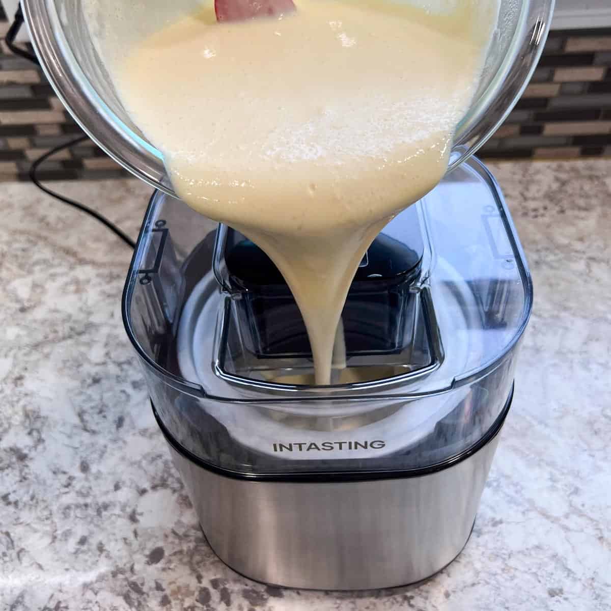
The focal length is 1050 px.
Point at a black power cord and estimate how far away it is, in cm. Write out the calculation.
Position in the image: (59, 147)
Edges: (17, 8), (131, 247)
Size in pixels = √((131 - 17)² + (247 - 8)²) = 265 px
Actual size ≈ 18.4 cm
Depth = focal length · actual size / size in pixels = 1050 · 18.4 / 265 = 72.9 cm
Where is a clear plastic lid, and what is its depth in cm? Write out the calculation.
Position in the image: (389, 338)
Edges: (141, 359), (526, 316)
Size in pixels = √((526 - 141)² + (359 - 316)²) = 387 px
Actual size ≈ 20.3 cm
Depth = focal length · actual size / size in pixels = 1050 · 20.3 / 387 = 55.1 cm
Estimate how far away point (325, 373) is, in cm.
53.9
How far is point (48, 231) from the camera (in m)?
0.74
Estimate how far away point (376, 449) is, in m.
0.51
